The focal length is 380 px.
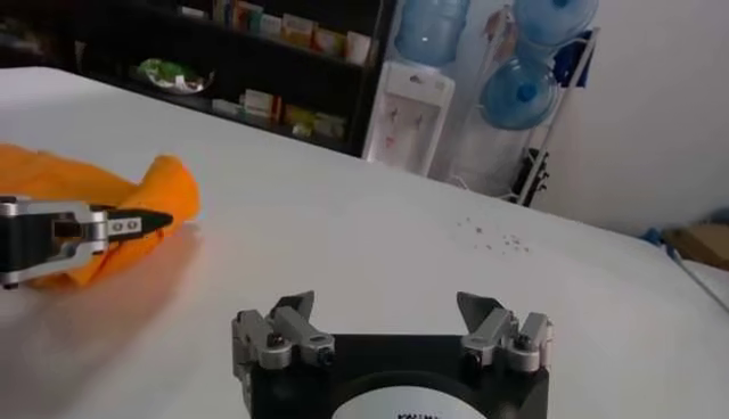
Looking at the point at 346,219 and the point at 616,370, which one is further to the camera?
the point at 346,219

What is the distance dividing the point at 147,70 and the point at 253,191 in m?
1.676

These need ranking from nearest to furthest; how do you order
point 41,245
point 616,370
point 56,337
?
point 41,245, point 56,337, point 616,370

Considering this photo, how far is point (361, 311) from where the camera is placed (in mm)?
349

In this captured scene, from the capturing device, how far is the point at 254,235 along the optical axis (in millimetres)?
412

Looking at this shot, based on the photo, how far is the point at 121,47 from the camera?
199.4 cm

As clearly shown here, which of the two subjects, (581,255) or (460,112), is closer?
(581,255)

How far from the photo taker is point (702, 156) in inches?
68.22

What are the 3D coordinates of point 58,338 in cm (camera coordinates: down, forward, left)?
(8.5, 25.6, 21.2)

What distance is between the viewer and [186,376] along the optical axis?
25.5 cm

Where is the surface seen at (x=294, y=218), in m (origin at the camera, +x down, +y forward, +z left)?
(0.005, 0.462, 0.091)

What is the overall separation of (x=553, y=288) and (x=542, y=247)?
4.10 inches

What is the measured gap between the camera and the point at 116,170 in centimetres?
46.3

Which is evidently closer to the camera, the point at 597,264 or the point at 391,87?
the point at 597,264

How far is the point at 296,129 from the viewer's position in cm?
175.6

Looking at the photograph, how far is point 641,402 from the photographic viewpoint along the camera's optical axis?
0.331m

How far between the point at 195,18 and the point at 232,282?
1752 mm

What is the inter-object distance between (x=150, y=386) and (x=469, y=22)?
1.678m

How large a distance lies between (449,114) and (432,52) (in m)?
0.381

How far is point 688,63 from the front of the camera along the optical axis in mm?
1594

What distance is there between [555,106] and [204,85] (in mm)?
1635

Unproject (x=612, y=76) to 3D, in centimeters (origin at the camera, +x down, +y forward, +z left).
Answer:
(-61.0, 166.7, -108.5)

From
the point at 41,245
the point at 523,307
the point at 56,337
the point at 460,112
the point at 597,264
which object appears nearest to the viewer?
the point at 41,245
